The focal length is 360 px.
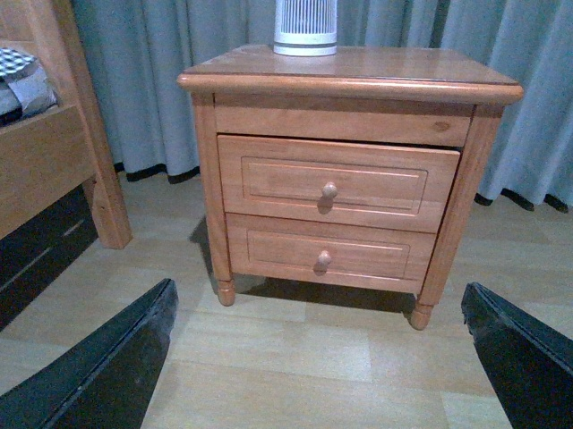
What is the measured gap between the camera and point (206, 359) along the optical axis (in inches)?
26.15

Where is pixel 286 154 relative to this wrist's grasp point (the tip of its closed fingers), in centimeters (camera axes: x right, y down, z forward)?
(-0.9, -11.9, 43.0)

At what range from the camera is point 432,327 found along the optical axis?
0.732 metres

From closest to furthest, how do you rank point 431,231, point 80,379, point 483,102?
point 80,379 < point 483,102 < point 431,231

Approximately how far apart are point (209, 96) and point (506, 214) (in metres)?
1.080

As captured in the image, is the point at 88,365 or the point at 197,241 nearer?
the point at 88,365

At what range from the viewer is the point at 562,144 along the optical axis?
1.011 meters

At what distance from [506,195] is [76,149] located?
1.353 meters

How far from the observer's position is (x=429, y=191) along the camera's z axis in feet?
1.732

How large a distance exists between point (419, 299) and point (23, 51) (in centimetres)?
86.6

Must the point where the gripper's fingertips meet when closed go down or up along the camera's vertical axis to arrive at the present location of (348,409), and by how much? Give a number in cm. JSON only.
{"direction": "down", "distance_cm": 29.2}

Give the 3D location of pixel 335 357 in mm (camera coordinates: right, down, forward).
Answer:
(92, 261, 671)

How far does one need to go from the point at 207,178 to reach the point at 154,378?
50.7 cm

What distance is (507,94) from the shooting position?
44.0 centimetres

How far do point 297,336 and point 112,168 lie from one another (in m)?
0.589

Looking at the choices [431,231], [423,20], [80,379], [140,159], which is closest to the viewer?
[80,379]

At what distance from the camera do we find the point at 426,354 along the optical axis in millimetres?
678

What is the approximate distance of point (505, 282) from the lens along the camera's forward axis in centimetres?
85.2

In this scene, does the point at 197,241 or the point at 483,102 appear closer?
the point at 483,102

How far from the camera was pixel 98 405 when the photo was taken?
0.067 meters

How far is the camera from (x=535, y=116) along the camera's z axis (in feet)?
3.439

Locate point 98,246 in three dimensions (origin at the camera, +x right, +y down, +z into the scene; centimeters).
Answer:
(-53.0, 7.5, 100.0)

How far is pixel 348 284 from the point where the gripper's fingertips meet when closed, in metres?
0.550

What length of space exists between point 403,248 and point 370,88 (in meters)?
0.268

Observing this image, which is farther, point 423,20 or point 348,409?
point 423,20

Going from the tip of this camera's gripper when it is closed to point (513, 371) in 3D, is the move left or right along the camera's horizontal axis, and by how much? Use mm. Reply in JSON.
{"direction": "right", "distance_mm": 44}

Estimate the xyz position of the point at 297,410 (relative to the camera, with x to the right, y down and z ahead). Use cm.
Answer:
(1.9, 31.4, 58.3)
